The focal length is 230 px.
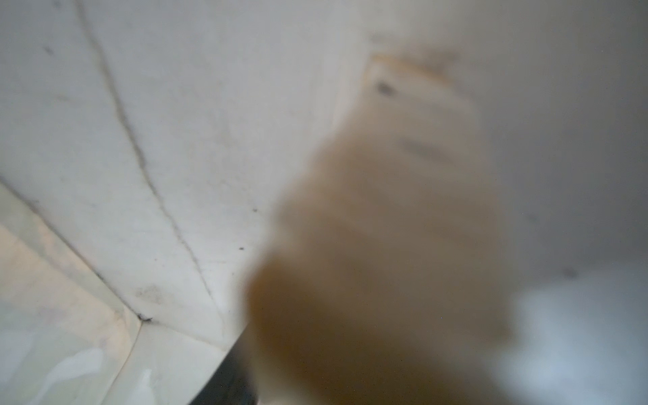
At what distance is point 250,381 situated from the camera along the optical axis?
0.07 meters

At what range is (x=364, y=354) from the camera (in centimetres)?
8.3

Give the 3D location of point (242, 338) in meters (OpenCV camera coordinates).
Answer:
(-0.026, 0.046, 0.080)

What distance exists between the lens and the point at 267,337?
0.313 feet

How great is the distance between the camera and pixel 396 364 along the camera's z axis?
100 millimetres

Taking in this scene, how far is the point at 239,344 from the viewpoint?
76 millimetres

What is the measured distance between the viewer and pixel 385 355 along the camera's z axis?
0.07 m

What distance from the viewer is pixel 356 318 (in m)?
0.10

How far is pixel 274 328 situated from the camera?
0.273 ft

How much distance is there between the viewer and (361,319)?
0.10 metres
